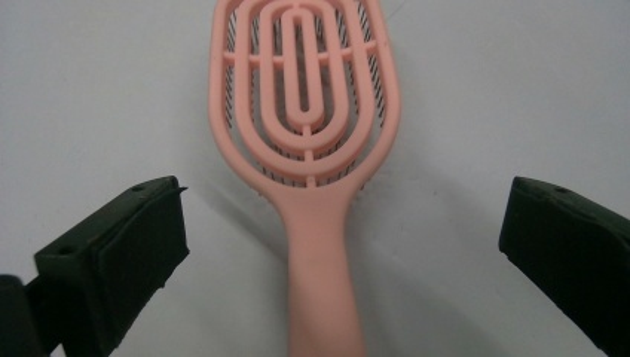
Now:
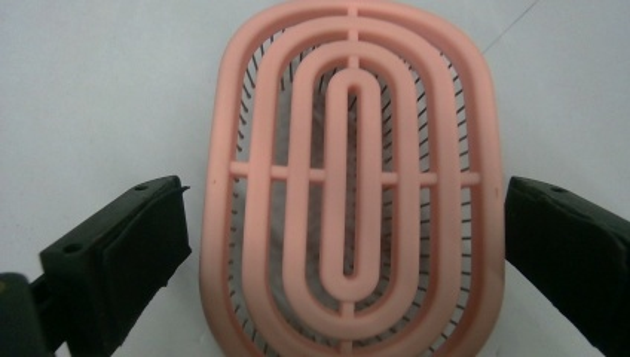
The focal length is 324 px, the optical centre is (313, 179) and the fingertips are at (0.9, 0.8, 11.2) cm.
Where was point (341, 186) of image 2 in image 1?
[294, 64]
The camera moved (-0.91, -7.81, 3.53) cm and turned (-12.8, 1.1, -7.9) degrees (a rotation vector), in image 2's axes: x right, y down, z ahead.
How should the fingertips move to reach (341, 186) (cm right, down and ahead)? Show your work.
Match in image 1: (294, 64)
Lens distortion: small
Without the rotation = (294, 64) rotated by (12.8, -1.1, 7.9) degrees = (308, -28)
Parallax in y = -28 - 186 = -214 px
Pixels from centre = -28 - 179 = -207 px
Depth = (focal length * move down - pixels from centre * move ahead) / parallax = (324 * (-7.81) - (-207) * 3.53) / (-214) = (-2530.44 - (-730.71)) / (-214) = -1799.73 / (-214) = 8.4 cm
Right of the camera = (x - centre x) * depth / focal length = (341 - 313) * 8.4 / 324 = 0.7 cm
Down from the camera = (y - centre y) * depth / focal length = (186 - 179) * 8.4 / 324 = 0.2 cm
From the fingertips = (right, down, depth) - fingertips = (0.7, 0.2, 8.4) - (0.9, 0.8, 11.2) = (-0.2, -0.6, -2.8) cm
Is that point where the fingertips would close? maybe
